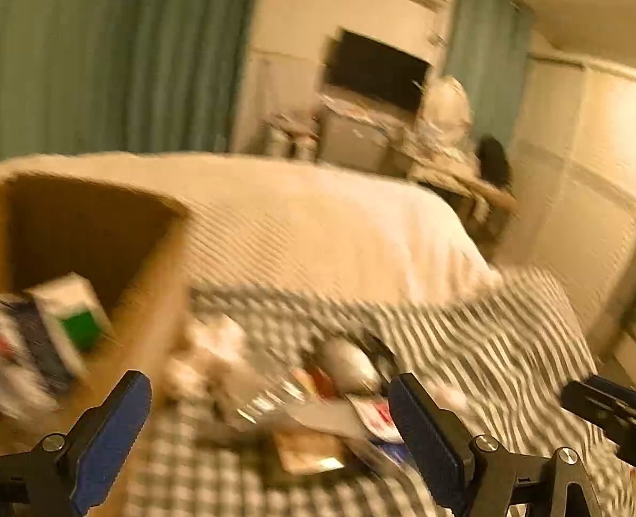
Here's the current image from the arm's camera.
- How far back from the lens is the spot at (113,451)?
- about 0.06 meters
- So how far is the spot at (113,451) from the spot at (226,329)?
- about 0.22 meters
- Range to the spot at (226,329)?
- about 0.28 meters
